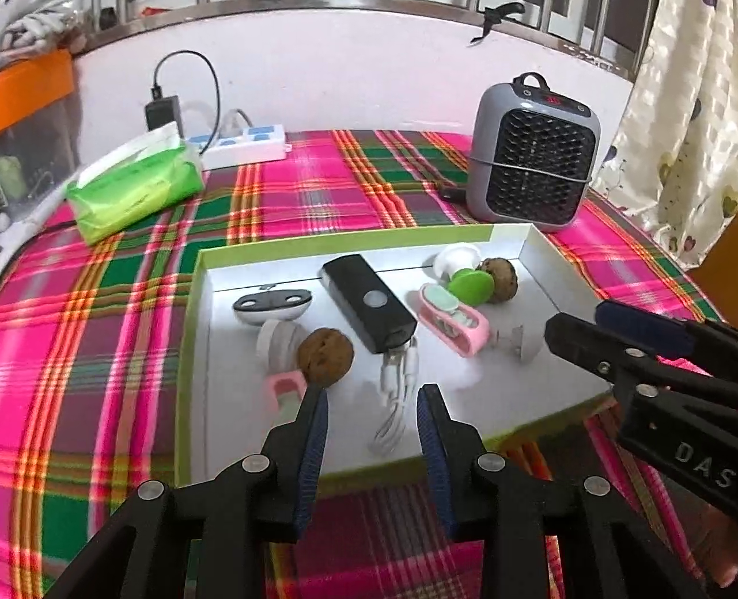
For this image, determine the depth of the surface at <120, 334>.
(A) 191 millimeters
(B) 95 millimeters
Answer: A
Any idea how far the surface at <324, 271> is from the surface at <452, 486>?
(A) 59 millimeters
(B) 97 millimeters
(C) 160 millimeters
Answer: C
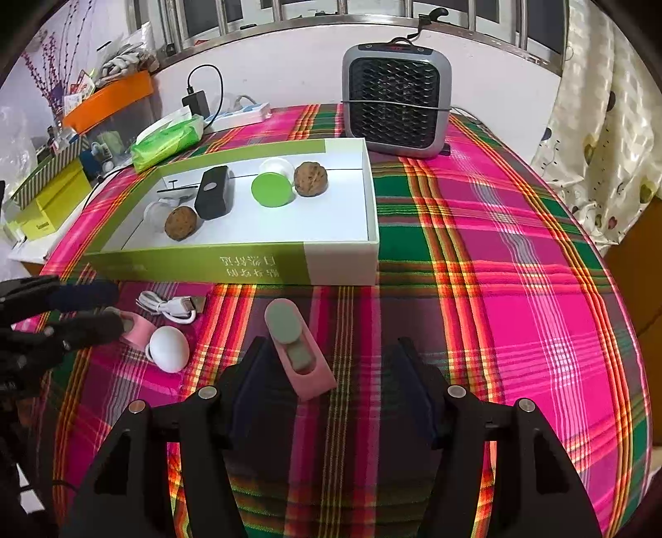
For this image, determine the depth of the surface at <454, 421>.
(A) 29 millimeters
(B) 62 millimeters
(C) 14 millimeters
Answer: B
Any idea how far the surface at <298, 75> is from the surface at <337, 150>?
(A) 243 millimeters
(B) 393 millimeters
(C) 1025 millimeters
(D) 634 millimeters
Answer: B
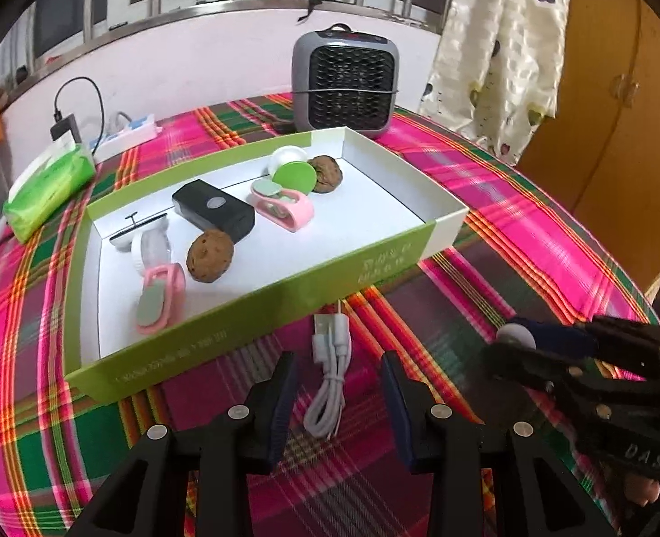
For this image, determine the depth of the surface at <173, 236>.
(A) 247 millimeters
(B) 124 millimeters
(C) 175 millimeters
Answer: C
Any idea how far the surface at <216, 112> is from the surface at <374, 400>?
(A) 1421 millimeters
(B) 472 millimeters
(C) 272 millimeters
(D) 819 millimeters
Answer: B
